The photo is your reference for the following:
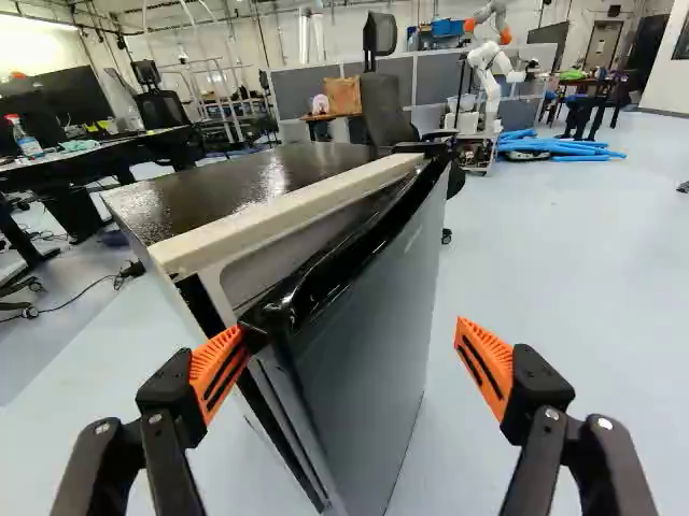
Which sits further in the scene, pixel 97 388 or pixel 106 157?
pixel 106 157

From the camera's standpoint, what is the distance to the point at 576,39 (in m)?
6.936

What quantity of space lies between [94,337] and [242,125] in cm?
529.7

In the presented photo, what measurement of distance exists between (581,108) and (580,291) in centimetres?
337.8

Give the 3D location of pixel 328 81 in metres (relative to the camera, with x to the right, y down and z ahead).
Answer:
(-0.254, -1.845, 2.514)

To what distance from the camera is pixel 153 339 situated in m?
1.255

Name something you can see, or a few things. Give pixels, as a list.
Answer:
- fridge door [377,334]

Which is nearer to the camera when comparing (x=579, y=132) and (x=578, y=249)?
(x=578, y=249)

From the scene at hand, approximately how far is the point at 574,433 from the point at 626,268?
1.936m

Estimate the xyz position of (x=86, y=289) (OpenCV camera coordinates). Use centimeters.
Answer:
(-179.3, 14.4, 168.3)

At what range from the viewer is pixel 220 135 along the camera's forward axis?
17.044 ft

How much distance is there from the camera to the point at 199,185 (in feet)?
1.300

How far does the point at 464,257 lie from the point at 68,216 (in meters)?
3.637

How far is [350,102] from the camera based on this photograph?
2.603 m

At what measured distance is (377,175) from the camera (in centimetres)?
37.0

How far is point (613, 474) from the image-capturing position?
8.2 centimetres

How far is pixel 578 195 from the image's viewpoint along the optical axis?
2240 mm
